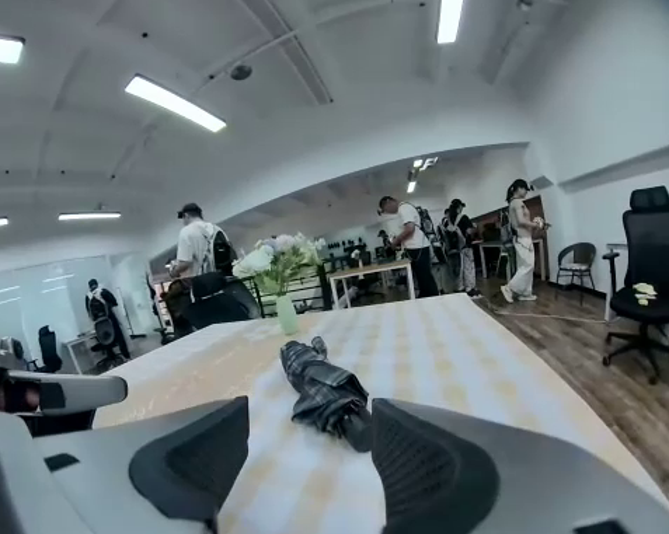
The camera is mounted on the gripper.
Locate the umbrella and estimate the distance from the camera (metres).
(324, 391), 0.22 m
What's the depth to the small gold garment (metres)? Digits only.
not in frame
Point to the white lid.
no white lid in view
